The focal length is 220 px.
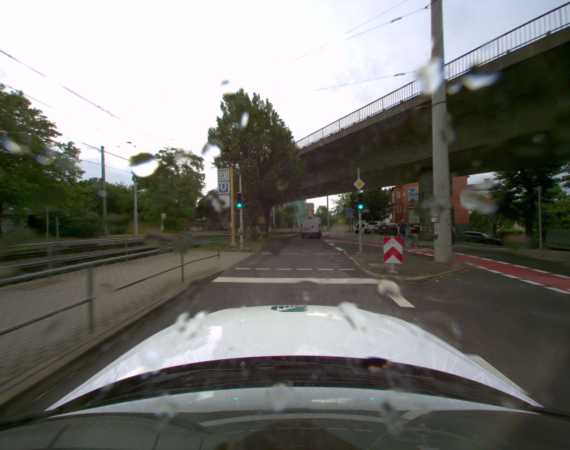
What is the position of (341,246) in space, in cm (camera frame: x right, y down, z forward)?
(361, 137, 1404)

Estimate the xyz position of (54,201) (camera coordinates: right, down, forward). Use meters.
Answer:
(-24.18, -2.47, 23.26)

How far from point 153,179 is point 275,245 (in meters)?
32.2

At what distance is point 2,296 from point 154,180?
44660 mm

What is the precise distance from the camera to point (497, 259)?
9538mm

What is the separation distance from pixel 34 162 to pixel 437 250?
32.7m

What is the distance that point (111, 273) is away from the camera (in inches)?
245

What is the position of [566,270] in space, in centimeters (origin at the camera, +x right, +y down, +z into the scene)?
(993, 158, 776)

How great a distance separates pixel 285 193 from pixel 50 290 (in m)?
16.7

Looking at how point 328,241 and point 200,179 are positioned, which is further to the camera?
point 200,179

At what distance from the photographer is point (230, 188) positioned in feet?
43.3

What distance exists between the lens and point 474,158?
17571 mm

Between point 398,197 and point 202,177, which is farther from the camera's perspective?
point 202,177

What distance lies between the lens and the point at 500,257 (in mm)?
10264

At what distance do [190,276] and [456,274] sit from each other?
7.92 meters

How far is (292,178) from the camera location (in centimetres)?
1937

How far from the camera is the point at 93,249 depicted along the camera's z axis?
13.7 meters

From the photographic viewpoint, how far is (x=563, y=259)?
1020 centimetres

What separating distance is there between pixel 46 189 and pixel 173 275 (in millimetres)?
28287

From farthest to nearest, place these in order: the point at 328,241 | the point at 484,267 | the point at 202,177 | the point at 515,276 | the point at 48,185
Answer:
1. the point at 202,177
2. the point at 48,185
3. the point at 328,241
4. the point at 484,267
5. the point at 515,276

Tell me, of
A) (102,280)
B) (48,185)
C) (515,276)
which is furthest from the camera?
(48,185)

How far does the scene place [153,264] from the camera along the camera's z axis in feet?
25.9

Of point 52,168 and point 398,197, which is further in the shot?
point 398,197
